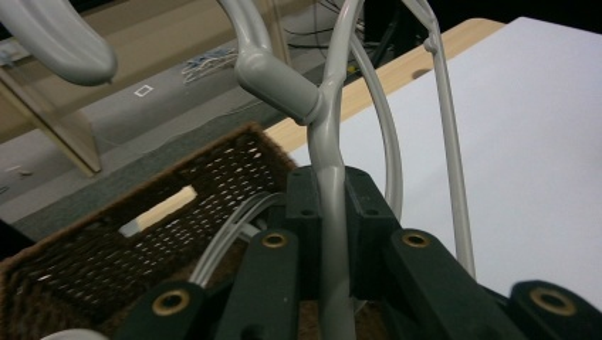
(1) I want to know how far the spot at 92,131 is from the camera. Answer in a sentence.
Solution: The distance from the camera to the spot at 92,131 is 168.8 cm.
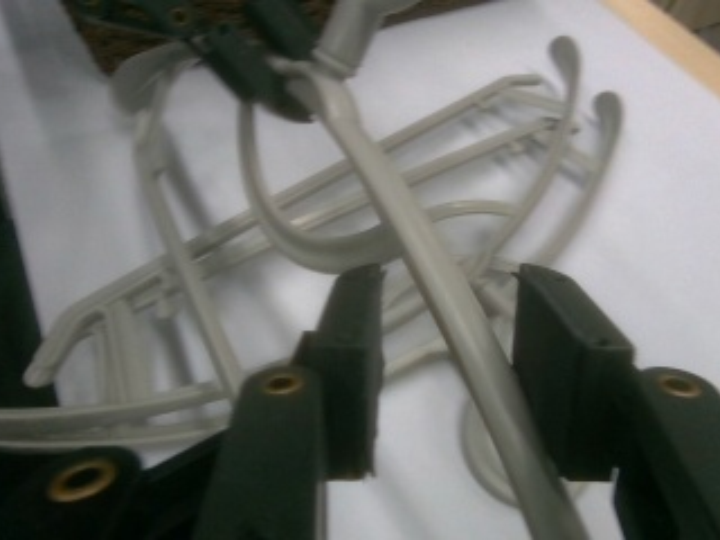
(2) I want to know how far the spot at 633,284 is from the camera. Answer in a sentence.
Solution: The distance from the camera to the spot at 633,284 is 27.7 cm.
